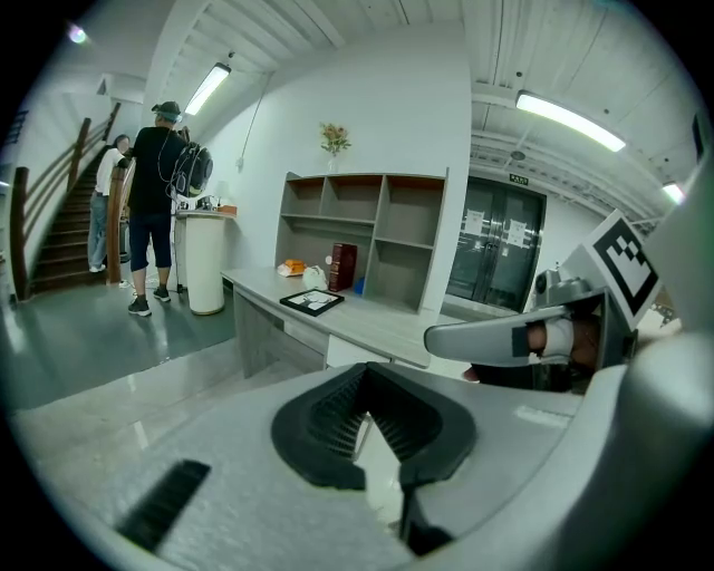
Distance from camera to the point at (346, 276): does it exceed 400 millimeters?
Yes.
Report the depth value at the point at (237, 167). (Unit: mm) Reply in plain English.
The distance between the lens and the point at (237, 167) is 1297 millimeters.
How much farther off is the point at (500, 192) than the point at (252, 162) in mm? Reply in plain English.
Along the optical axis, the point at (500, 192) is offset behind the point at (252, 162) by 1256 millimeters.
